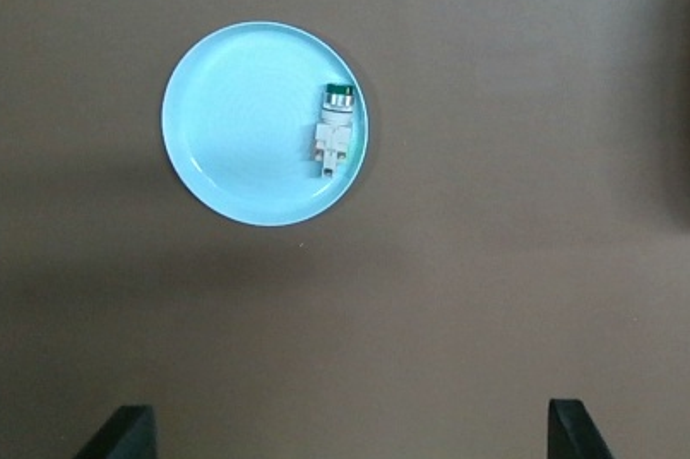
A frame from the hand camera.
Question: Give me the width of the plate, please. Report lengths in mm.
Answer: 186

